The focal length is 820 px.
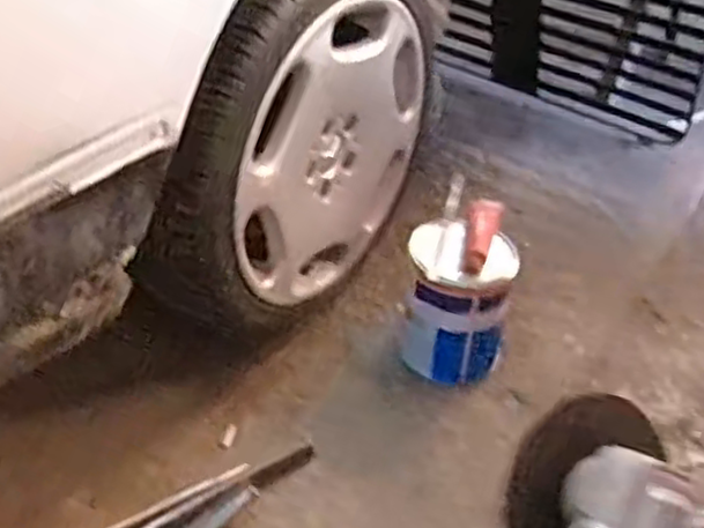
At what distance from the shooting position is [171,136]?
3.157 feet

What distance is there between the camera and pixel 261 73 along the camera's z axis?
1.03 m

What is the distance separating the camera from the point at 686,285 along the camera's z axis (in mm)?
1607

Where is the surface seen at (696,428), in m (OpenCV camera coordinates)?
(0.527, 0.252, 1.290)

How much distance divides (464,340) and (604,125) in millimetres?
908

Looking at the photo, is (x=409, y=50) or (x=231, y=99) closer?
(x=231, y=99)

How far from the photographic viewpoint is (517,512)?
1.253ft

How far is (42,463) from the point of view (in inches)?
47.26

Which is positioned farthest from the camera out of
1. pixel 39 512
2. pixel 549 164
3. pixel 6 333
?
pixel 549 164

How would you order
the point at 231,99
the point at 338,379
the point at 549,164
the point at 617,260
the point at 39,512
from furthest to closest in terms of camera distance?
the point at 549,164
the point at 617,260
the point at 338,379
the point at 39,512
the point at 231,99

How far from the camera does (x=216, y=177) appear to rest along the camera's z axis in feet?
3.55

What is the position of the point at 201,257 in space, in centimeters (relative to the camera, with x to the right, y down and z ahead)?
(-21.3, -1.0, 114.8)

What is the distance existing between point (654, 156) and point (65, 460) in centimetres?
138.2

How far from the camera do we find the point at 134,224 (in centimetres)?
101.0

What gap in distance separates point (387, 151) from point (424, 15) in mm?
229

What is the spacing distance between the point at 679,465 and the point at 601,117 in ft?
3.09

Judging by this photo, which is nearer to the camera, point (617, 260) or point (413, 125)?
point (413, 125)

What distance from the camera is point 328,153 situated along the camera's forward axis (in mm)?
1270

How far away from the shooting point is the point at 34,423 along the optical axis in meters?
1.20

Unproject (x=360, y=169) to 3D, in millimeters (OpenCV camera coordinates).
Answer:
(13, -157, 1364)

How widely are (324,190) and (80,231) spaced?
470 mm

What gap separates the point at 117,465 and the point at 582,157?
123.1 centimetres

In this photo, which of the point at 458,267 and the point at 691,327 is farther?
the point at 691,327
